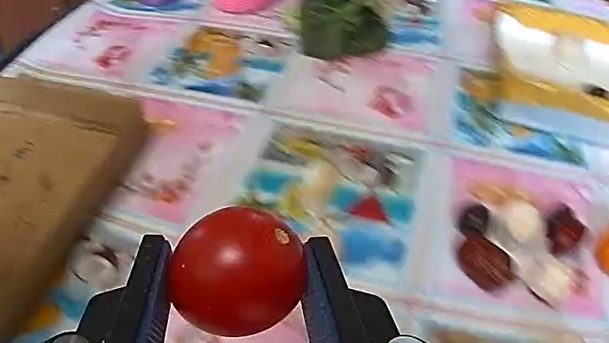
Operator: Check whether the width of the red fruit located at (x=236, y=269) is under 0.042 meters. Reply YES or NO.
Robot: YES
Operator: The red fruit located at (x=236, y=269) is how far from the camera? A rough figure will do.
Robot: 10 centimeters
